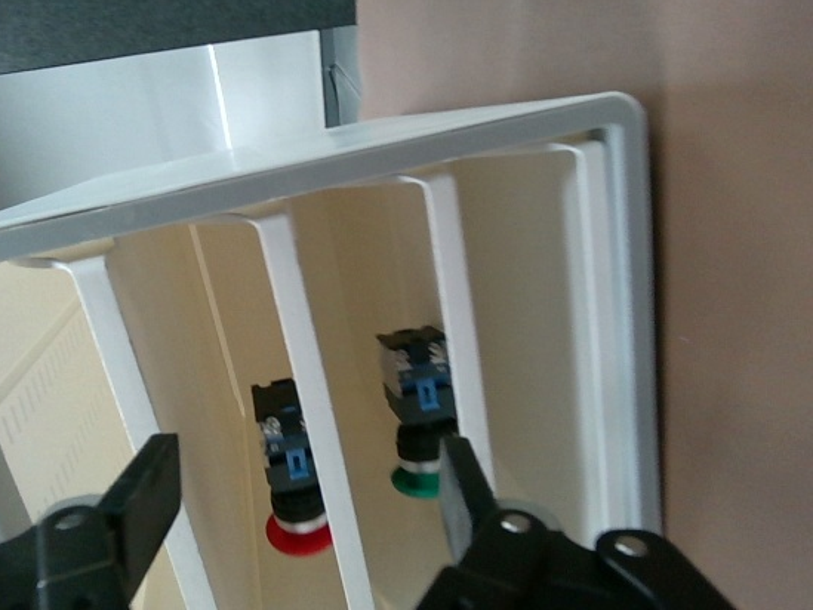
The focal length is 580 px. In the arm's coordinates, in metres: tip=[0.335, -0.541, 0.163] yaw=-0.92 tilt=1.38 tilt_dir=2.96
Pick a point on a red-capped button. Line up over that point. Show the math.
Red-capped button: at (296, 470)
Spot straight below the gripper: (795, 342)
Gap right in the image ≈ -0.050 m
Gap up in the image ≈ -0.102 m
Image right, in the arm's axes = (cos(yaw), sin(yaw)) = (cos(-0.92), sin(-0.92)) = (0.606, -0.796)
Image up, in the arm's axes = (-sin(yaw), cos(yaw)) = (0.796, 0.606)
Move = gap right · image right + gap up · image up = -0.050 · (0.606, -0.796) + (-0.102) · (0.796, 0.606) = (-0.111, -0.022) m
Goal = tip + move = (0.335, -0.541) + (-0.111, -0.022) = (0.224, -0.563) m
Distance to move = √((-0.111)² + (-0.022)²) = 0.113 m
Lined up before moving (within 0.02 m)? 0.113 ≥ 0.02, so no
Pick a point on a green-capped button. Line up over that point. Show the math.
Green-capped button: at (416, 418)
Spot straight below the gripper: (795, 342)
Gap right in the image ≈ -0.054 m
Gap up in the image ≈ -0.089 m
Image right, in the arm's axes = (cos(yaw), sin(yaw)) = (cos(-0.92), sin(-0.92)) = (0.606, -0.796)
Image up, in the arm's axes = (-sin(yaw), cos(yaw)) = (0.796, 0.606)
Move = gap right · image right + gap up · image up = -0.054 · (0.606, -0.796) + (-0.089) · (0.796, 0.606) = (-0.104, -0.011) m
Goal = tip + move = (0.335, -0.541) + (-0.104, -0.011) = (0.231, -0.552) m
Distance to move = √((-0.104)² + (-0.011)²) = 0.105 m
Lined up before moving (within 0.02 m)? 0.105 ≥ 0.02, so no
